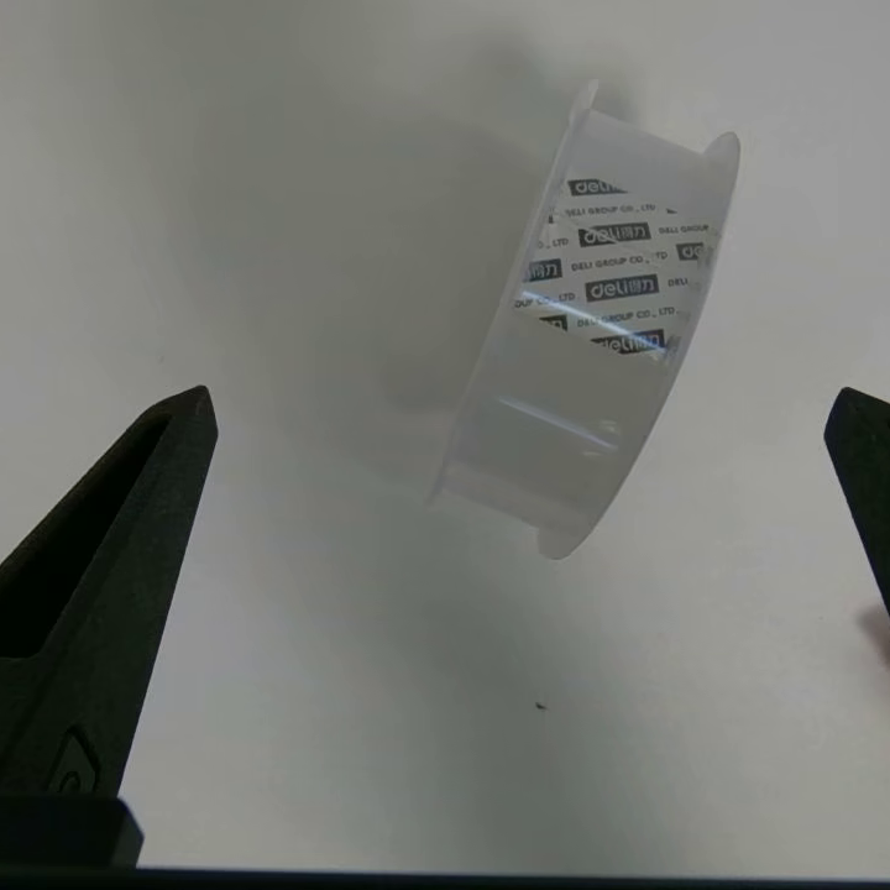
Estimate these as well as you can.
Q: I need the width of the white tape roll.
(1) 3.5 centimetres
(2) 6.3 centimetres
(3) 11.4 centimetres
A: 1
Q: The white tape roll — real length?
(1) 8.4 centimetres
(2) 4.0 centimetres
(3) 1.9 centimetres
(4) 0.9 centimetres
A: 1
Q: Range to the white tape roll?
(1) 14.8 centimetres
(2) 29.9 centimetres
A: 1
